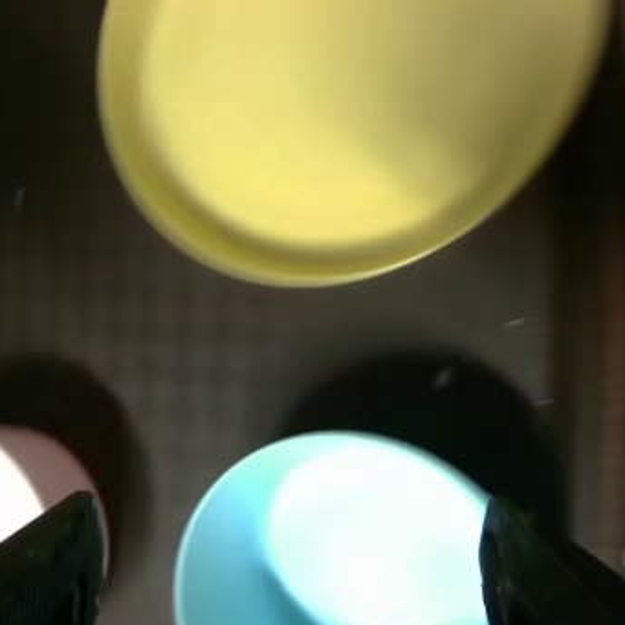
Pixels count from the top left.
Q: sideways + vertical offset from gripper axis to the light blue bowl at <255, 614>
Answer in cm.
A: Left 1.1 cm, then down 12.3 cm.
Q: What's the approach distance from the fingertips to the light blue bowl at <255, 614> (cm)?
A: 8.8 cm.
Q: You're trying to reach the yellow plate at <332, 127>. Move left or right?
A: Right.
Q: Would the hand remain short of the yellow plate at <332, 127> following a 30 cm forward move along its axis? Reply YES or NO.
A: NO.
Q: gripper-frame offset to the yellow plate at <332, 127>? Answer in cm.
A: Right 1.7 cm, then up 4.6 cm, then forward 16.8 cm.
